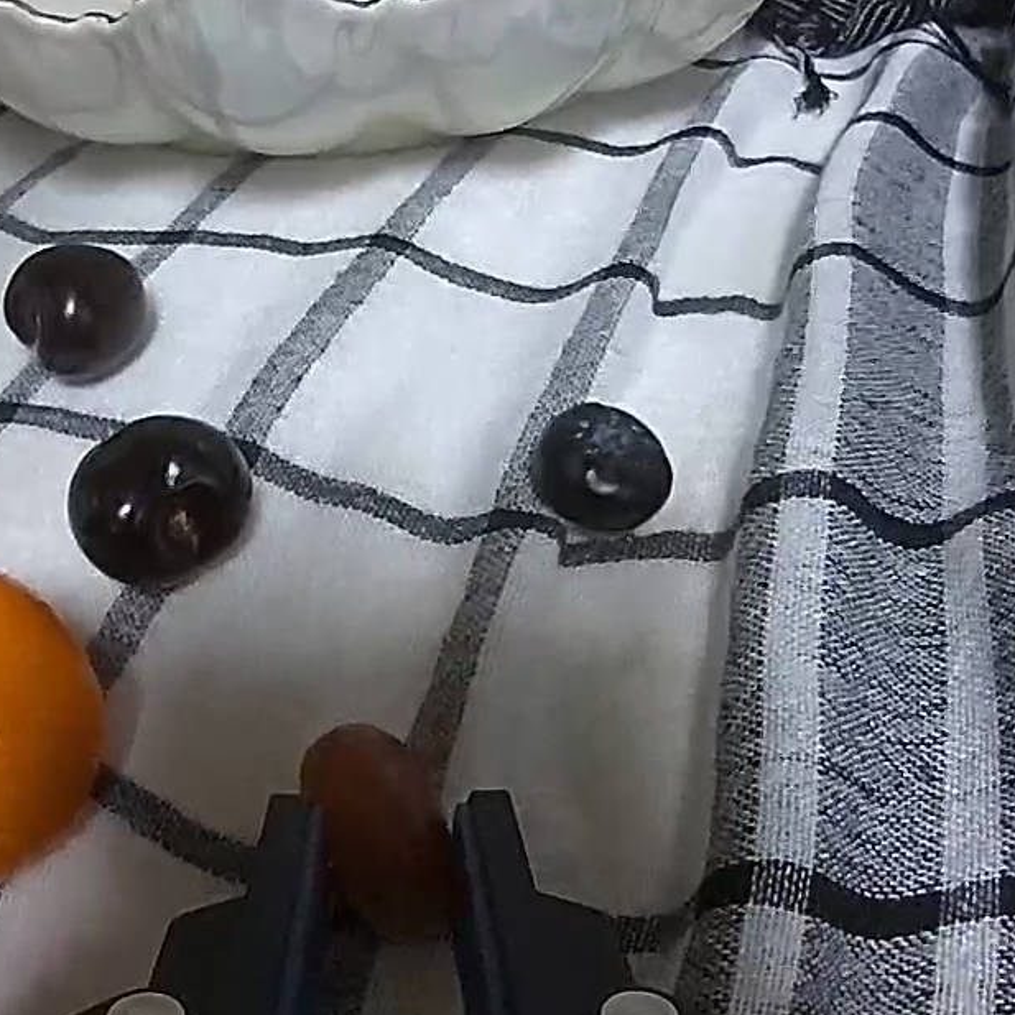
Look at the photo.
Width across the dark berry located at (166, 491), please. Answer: 0.028 m
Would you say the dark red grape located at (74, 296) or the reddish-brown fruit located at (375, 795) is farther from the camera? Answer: the dark red grape
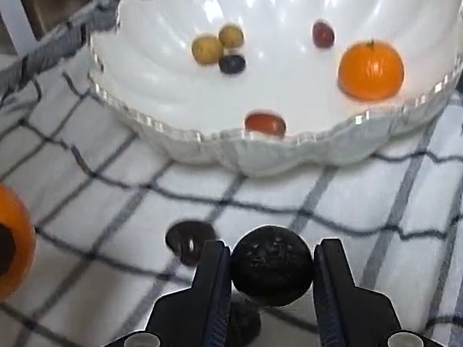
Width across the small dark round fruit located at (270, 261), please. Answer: 0.021 m
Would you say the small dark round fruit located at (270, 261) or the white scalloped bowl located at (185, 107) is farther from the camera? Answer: the white scalloped bowl
